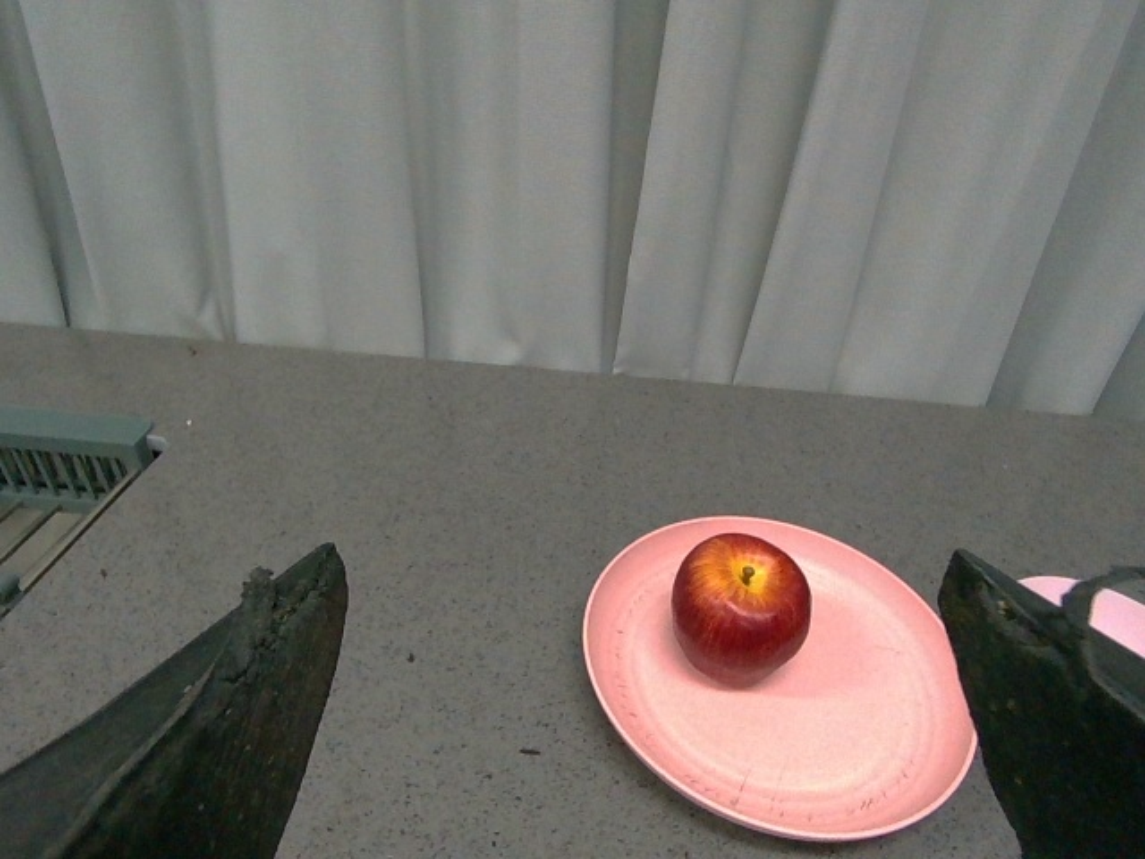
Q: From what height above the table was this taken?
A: About 13.9 inches.
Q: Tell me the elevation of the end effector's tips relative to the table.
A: About 11.2 inches.
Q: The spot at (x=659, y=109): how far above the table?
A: About 10.4 inches.
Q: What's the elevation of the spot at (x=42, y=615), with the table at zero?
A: About 0.0 inches.
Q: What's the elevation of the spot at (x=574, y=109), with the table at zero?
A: About 10.1 inches.
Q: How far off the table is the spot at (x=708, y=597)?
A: About 2.7 inches.
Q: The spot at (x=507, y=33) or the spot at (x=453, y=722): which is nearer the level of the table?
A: The spot at (x=453, y=722).
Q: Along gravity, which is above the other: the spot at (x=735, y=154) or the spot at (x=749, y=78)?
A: The spot at (x=749, y=78).
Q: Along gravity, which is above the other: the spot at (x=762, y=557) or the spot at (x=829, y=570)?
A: The spot at (x=762, y=557).
